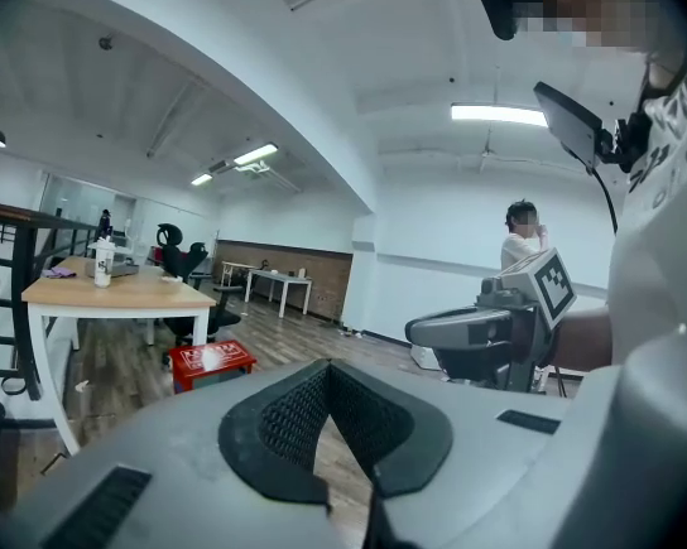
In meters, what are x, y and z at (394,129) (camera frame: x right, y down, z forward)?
(0.843, -2.261, 2.530)

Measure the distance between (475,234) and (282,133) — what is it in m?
2.981

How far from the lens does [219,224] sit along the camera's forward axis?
5.743 m

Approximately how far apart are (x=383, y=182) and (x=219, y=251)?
18.236 feet

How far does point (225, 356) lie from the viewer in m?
0.754

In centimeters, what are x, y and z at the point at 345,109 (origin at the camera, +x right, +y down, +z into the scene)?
(6.6, -209.8, 196.6)

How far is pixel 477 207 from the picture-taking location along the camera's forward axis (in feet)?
8.794

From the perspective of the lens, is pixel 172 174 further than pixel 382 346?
Yes

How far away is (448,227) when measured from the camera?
2868mm

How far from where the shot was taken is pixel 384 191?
332.8 cm

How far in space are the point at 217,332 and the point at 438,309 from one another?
3.224m

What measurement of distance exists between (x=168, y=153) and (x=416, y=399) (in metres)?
6.895

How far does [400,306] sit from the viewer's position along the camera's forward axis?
3203mm

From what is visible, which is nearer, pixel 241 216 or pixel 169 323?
pixel 169 323

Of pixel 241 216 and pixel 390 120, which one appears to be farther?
pixel 241 216

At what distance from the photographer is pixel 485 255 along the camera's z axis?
8.612 feet

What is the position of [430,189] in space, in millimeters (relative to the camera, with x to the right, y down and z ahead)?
(1502, -1434, 3001)

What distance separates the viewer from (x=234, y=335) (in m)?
2.131

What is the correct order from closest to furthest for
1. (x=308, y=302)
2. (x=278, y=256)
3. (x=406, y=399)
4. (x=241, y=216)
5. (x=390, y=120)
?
(x=406, y=399) → (x=390, y=120) → (x=308, y=302) → (x=278, y=256) → (x=241, y=216)

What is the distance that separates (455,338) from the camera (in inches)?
6.66

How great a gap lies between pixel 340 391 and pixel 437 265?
3.302 metres

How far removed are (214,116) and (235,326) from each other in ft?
12.471

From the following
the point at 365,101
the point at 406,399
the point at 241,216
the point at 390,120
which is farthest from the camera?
the point at 241,216
